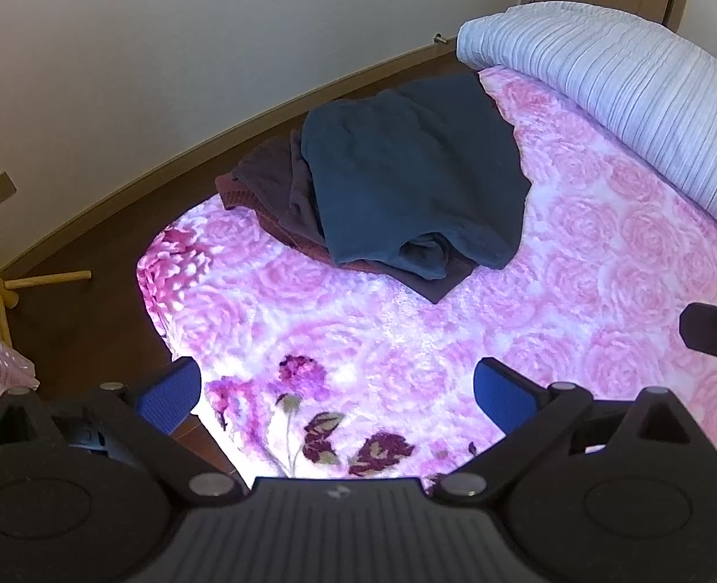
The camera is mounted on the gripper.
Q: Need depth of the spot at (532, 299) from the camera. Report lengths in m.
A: About 0.524 m.
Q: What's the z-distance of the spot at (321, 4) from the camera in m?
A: About 1.137 m.
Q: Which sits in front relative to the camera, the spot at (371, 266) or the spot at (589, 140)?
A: The spot at (371, 266).
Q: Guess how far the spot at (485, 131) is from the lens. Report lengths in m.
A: About 0.652 m.
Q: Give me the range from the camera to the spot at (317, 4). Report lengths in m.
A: About 1.130 m.
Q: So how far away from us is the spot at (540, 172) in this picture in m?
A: About 0.643 m.
